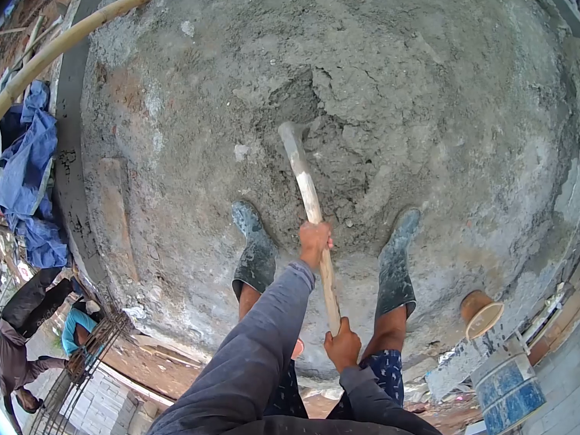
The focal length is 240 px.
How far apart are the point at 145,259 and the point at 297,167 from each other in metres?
1.099

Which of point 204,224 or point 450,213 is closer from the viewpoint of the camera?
point 450,213

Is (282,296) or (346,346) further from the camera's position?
(346,346)

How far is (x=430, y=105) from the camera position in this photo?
59.8 cm

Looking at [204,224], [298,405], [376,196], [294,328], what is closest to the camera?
[294,328]

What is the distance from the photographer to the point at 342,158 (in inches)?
25.94

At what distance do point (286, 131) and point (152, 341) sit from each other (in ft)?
6.549

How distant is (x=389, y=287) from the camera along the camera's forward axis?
0.736 metres

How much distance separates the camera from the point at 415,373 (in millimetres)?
1305

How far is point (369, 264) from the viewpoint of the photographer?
1.006 m

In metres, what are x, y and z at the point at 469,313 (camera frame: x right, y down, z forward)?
(0.844, 0.446, 0.808)

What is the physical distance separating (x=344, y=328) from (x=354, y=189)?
1.481ft

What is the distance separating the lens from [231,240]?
105.2cm

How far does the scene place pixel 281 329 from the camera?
0.370m

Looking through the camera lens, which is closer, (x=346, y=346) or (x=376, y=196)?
(x=346, y=346)

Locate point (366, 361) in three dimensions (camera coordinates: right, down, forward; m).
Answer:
(0.203, 0.384, 0.521)

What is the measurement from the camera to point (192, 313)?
53.60 inches

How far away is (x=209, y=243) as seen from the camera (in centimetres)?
107.4

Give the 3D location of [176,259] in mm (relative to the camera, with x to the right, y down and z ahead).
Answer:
(-610, 216, 1151)

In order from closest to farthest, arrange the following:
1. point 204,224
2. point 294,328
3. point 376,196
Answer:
point 294,328, point 376,196, point 204,224

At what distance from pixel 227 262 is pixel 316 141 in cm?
73.9

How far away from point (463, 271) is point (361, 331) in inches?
26.67

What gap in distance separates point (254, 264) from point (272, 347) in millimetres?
487
